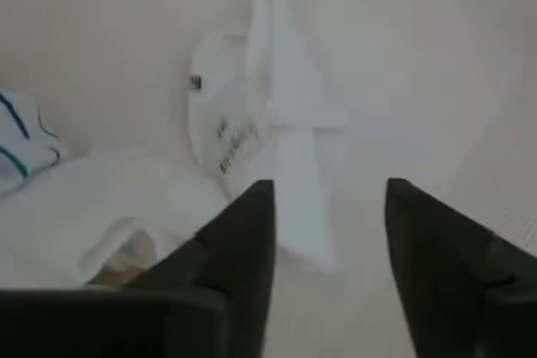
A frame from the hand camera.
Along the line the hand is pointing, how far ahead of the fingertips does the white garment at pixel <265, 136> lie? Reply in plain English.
The forward offset of the white garment at pixel <265, 136> from the gripper's fingertips along the tool axis is 15.1 centimeters.
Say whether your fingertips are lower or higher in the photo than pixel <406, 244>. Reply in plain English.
In the photo, the fingertips appear higher than pixel <406, 244>.
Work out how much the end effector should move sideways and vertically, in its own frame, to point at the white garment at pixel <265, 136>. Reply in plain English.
To line the gripper up with the white garment at pixel <265, 136> in its own frame, it should move 2.4 centimeters left and 4.4 centimeters down.
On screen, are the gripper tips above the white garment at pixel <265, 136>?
No.
